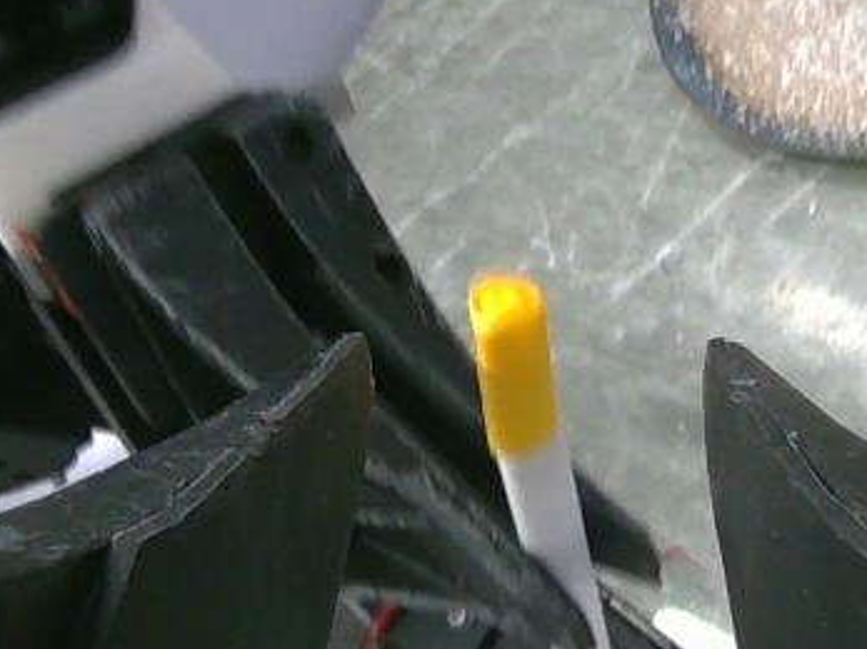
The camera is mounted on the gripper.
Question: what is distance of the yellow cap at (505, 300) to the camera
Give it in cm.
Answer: The depth is 15.2 cm.

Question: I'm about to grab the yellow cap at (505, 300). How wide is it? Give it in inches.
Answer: Looks like 0.5 in.

